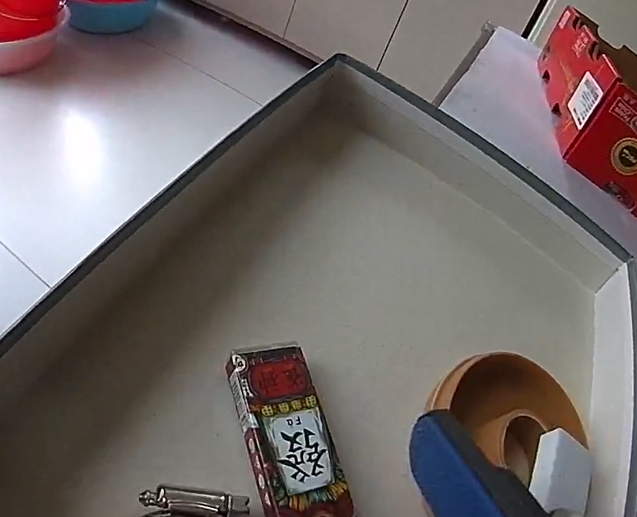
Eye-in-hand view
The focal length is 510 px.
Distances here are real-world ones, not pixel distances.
The segment joining pixel (x=198, y=367) and pixel (x=311, y=188) has a length of 4.2 inches.
The range from the camera to pixel (x=311, y=188) is 9.0 inches.
The depth of pixel (x=564, y=85) is 17.2 inches.
